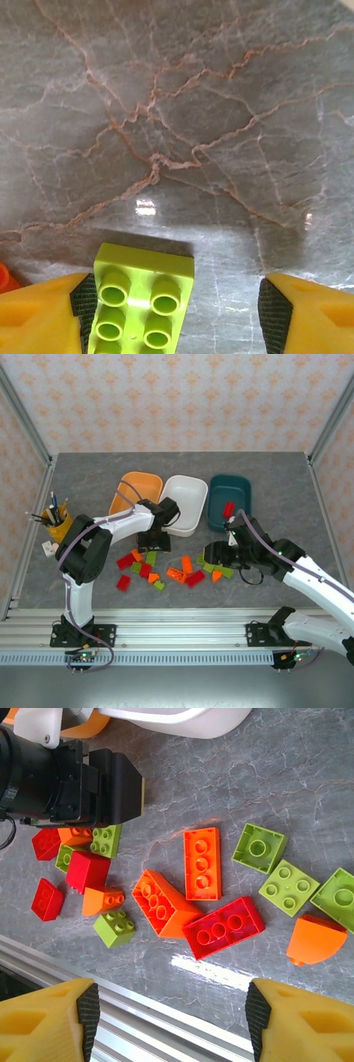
(1) Guess how far the red brick seen at (223, 928) is from the lens. Use millimetres. Return JSON.
Solution: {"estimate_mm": 246}
(2) Hey, which is nearer the camera, pixel (46, 998) or pixel (78, 972)? Return JSON.
Solution: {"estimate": "pixel (46, 998)"}
(3) Which one is closer to the lens, pixel (352, 995) or pixel (117, 936), in this image? Return JSON.
Solution: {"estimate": "pixel (352, 995)"}
(4) Depth-wise, pixel (288, 1003) or pixel (204, 721): which comes first? Return JSON.
Solution: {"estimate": "pixel (288, 1003)"}
(5) Along the viewing direction, how far away is pixel (100, 820) in millimetres? Return JSON.
Solution: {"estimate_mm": 229}
(6) How far apart, point to point, are pixel (117, 936) and the red brick seen at (223, 928) in millimetres? Return JSON.
Solution: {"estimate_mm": 110}
(7) Now find how far pixel (288, 1003) is from pixel (46, 998). Use millimetres. Return JSON.
Solution: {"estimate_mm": 61}
(8) Determine the distance from pixel (352, 995) to pixel (100, 820). Use millimetres. Return JSON.
Solution: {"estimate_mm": 232}
